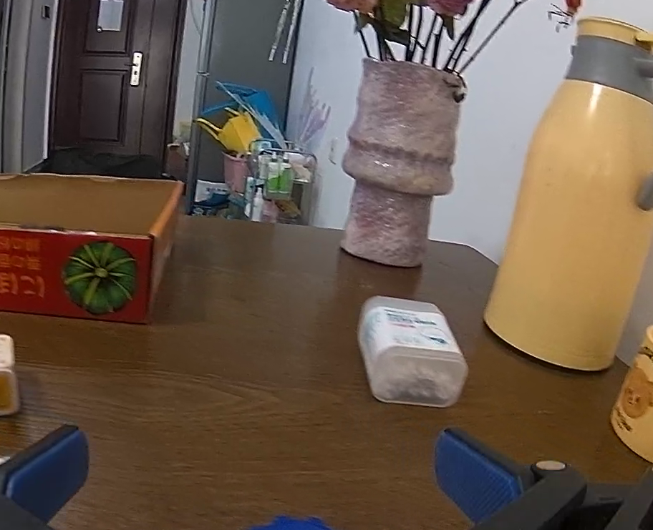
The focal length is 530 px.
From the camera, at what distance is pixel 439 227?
1.107 m

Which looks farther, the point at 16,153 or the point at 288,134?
the point at 16,153

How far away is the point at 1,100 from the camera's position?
3.294m

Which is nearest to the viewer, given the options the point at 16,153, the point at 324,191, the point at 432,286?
the point at 432,286

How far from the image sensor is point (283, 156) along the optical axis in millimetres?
2105

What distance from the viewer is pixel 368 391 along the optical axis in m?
0.363

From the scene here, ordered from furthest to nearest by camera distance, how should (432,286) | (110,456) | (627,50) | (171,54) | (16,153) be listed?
(171,54) > (16,153) > (432,286) > (627,50) > (110,456)

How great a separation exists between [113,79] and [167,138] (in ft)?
2.470

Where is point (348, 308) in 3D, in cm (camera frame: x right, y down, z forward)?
(2.1, 4.1, 49.8)

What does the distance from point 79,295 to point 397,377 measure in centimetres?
24.3

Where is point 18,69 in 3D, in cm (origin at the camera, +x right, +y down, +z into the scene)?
(-232.5, -157.5, 343.3)

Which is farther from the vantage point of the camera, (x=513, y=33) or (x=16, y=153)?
(x=16, y=153)

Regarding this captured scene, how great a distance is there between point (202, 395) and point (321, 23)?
8.050 feet

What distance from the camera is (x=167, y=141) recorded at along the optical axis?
15.189ft

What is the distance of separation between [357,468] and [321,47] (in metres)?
2.416

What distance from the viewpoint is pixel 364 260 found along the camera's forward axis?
2.125 feet

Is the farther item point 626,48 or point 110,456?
point 626,48

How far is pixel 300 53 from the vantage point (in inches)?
113.11

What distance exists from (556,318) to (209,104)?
9.296 feet

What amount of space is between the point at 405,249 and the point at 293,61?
2681mm

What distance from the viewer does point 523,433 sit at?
338 mm

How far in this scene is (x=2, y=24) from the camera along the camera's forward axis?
310.6 cm

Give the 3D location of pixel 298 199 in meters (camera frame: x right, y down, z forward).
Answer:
(-0.116, -0.276, 2.227)
